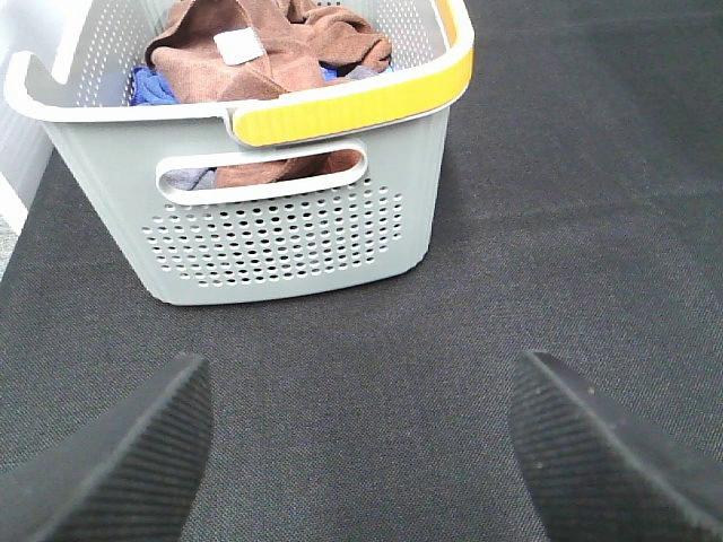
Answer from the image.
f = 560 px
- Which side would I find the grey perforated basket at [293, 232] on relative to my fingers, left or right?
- Left.
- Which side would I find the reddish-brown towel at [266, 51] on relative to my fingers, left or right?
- Left.
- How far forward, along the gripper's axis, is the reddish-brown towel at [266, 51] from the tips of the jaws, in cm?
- About 43.2 cm.
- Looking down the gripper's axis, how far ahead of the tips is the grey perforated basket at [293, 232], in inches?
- About 9.7 in.
